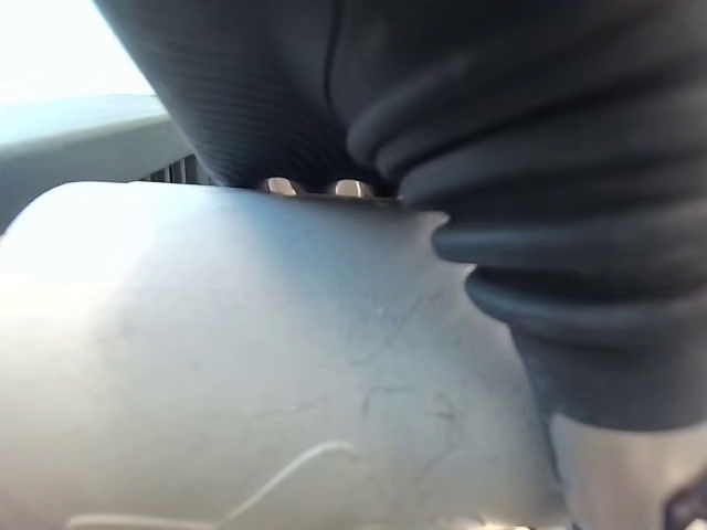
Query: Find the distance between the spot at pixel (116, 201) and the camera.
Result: ~9.0 cm
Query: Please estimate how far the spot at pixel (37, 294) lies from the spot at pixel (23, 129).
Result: ~10.6 cm
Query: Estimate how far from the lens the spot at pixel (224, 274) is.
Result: ~8.4 cm
